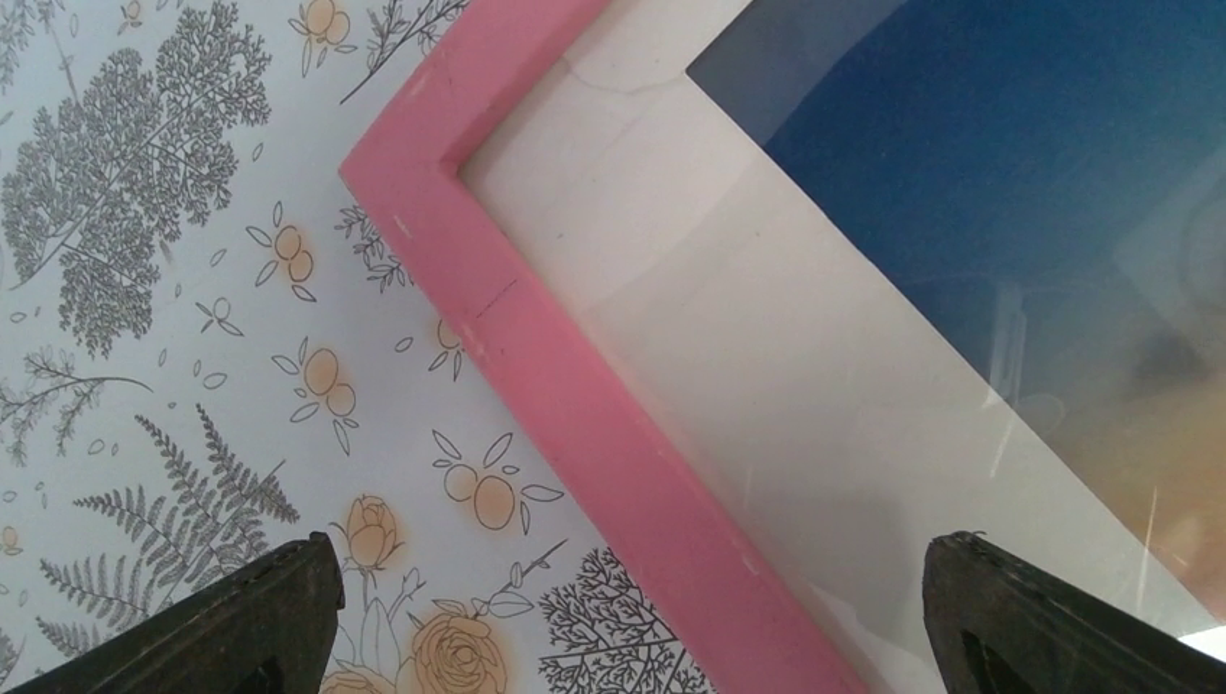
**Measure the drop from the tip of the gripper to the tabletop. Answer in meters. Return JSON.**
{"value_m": 0.038}

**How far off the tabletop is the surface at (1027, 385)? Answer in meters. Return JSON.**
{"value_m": 0.000}

